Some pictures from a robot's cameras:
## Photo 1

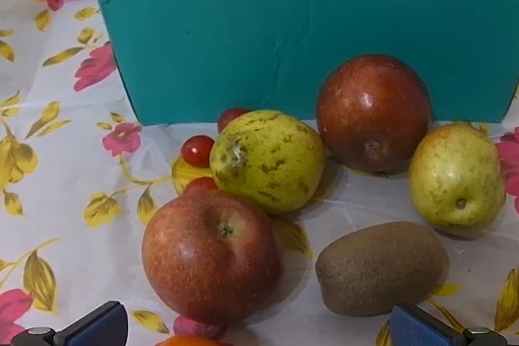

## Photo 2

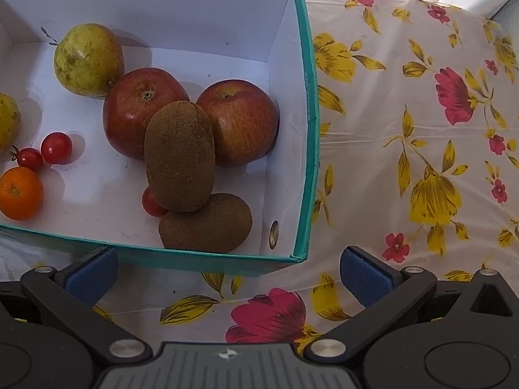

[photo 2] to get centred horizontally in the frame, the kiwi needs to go right.
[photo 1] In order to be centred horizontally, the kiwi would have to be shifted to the left.
